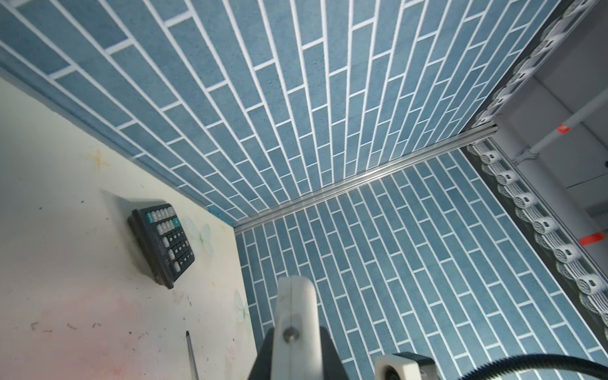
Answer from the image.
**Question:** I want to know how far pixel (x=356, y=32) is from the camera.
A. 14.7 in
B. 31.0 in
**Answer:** A

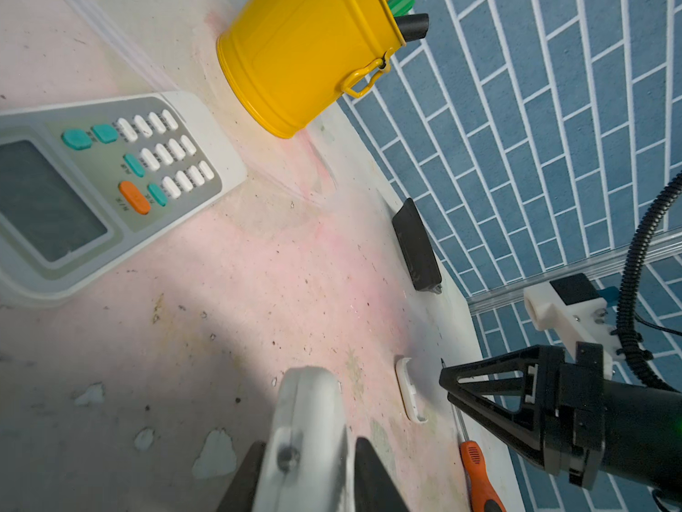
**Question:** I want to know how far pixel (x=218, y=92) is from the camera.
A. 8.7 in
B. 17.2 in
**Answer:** A

